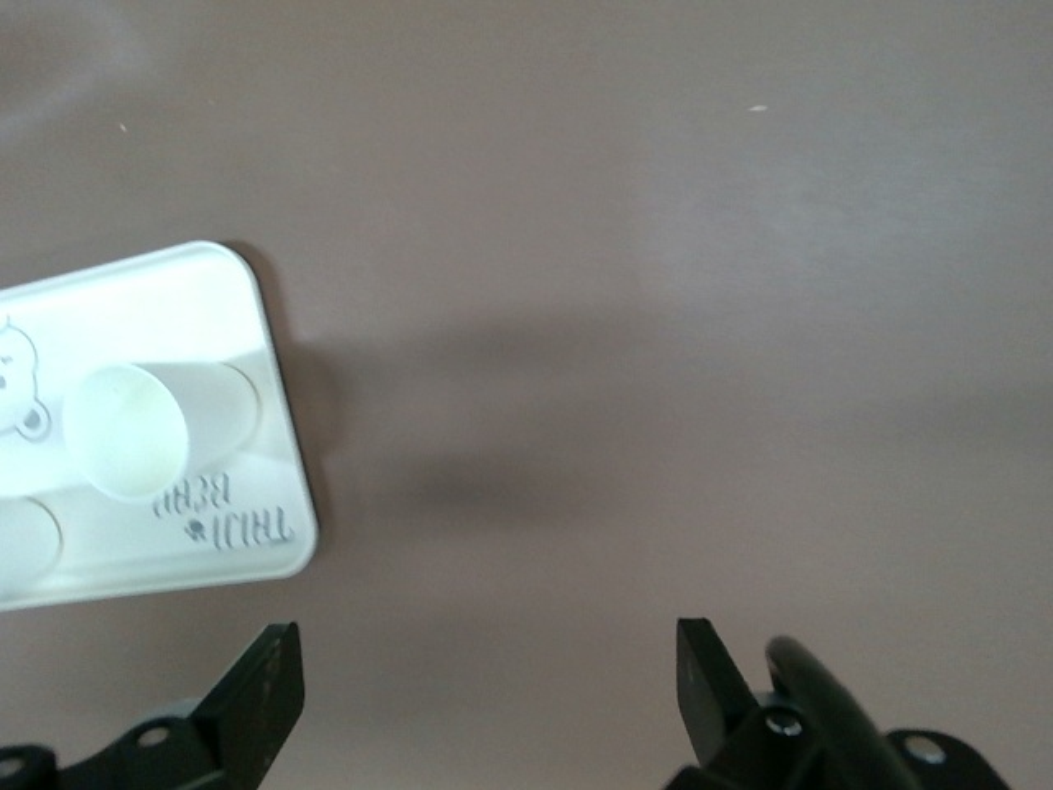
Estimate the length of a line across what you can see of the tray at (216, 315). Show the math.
True size ≈ 22.9 cm
Edges: (123, 260), (161, 589)
Size in the image = √((161 - 123)² + (589 - 260)²) = 331 px
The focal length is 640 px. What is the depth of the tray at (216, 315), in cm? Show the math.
Distance from the camera = focal length × true size / size in the image = 640 × 22.9 / 331 = 44.3 cm
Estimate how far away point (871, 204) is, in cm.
32.9
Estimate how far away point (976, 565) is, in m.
0.350
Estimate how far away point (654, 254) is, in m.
0.354
